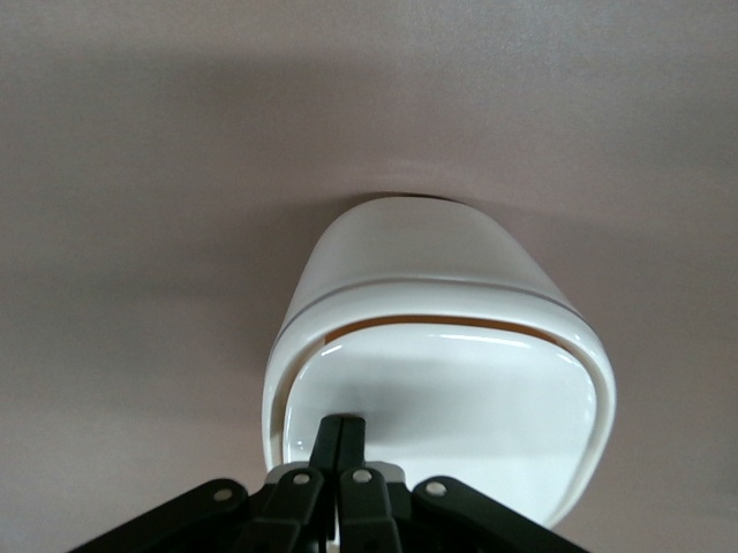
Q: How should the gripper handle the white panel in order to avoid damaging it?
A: It should apply gentle pressure so that the panel's surface is not scratched.
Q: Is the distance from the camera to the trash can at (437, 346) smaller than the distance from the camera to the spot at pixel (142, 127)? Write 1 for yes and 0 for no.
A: 1
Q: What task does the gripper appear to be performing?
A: Touching or pushing a white panel
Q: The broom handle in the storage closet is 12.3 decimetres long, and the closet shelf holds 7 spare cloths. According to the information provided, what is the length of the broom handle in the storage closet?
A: The broom handle is 12.3 decimetres long.
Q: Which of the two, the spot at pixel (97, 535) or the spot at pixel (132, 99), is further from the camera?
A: The spot at pixel (97, 535).
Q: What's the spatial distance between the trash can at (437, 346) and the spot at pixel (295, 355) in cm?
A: ~4.6 cm.
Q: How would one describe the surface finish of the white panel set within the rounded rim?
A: The panel has a smooth, glossy finish with bright reflections.
